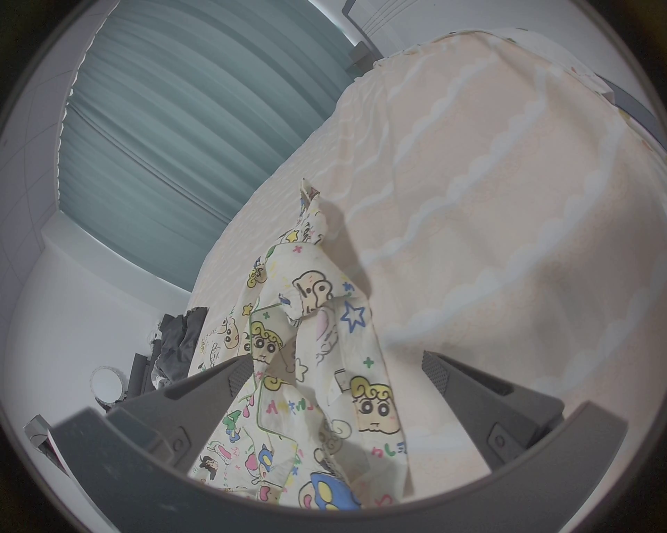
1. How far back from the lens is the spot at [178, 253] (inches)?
69.0
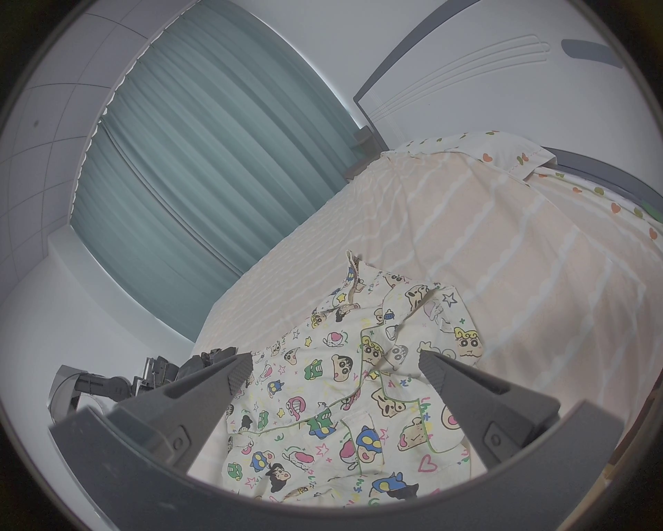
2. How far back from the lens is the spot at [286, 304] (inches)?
23.1
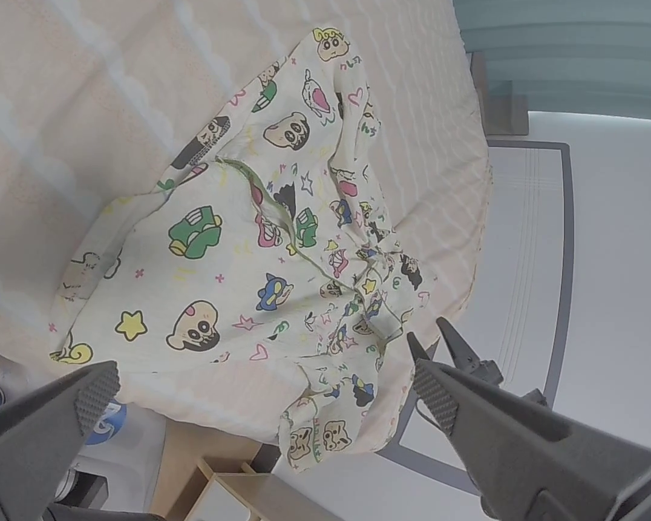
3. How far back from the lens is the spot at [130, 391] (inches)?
8.8
